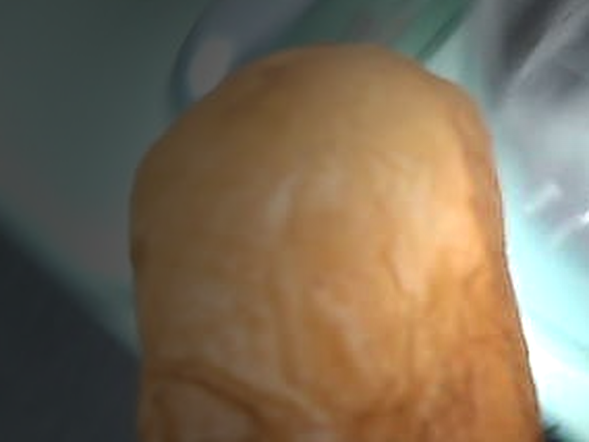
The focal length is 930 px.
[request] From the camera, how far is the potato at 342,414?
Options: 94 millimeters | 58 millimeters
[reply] 94 millimeters
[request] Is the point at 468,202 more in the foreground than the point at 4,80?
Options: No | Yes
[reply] Yes
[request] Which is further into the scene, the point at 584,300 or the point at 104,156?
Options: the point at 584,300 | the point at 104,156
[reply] the point at 104,156
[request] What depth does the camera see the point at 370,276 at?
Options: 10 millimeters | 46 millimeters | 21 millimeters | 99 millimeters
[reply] 99 millimeters
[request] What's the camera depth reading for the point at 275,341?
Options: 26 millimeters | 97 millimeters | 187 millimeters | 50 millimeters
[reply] 97 millimeters
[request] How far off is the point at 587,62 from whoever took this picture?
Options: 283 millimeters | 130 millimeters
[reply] 283 millimeters
